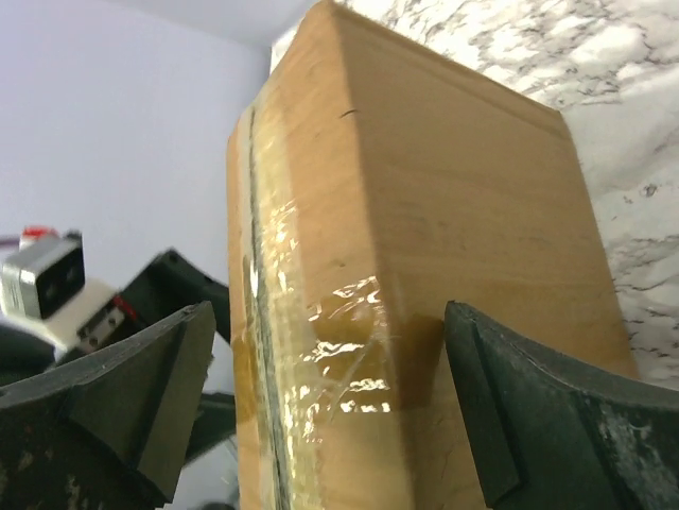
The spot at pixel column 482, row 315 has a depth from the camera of 12.7 cm.
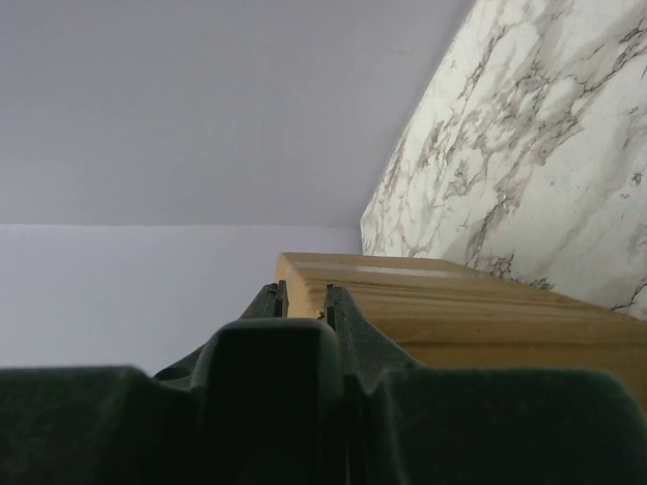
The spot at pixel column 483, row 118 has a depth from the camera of 42.7 cm.
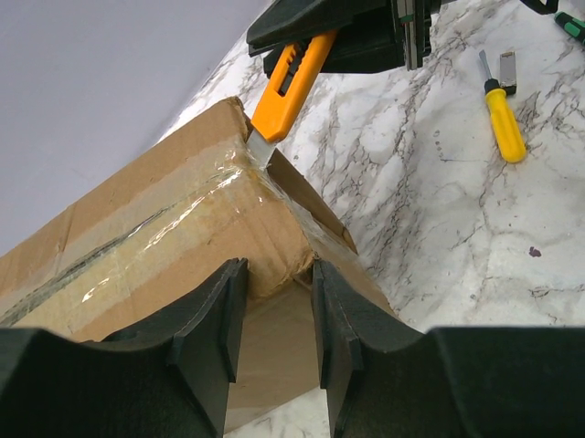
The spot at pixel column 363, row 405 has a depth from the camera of 6.2 cm.
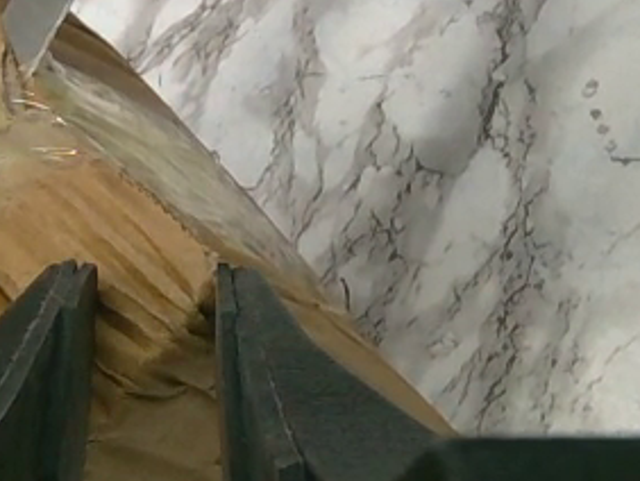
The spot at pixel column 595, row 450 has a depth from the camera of 3.6 cm.
